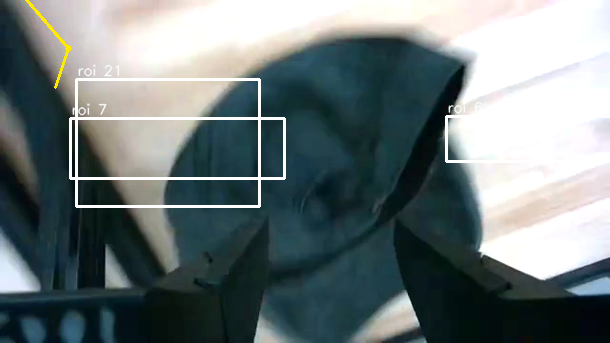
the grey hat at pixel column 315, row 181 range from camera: 22.3 centimetres
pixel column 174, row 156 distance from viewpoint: 21.9 centimetres
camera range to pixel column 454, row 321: 7.2 centimetres
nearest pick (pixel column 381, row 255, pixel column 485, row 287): pixel column 485, row 287
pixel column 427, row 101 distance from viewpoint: 20.6 centimetres
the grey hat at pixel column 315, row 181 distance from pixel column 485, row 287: 16.5 centimetres
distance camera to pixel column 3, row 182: 19.3 centimetres
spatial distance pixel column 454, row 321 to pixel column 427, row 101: 16.5 centimetres
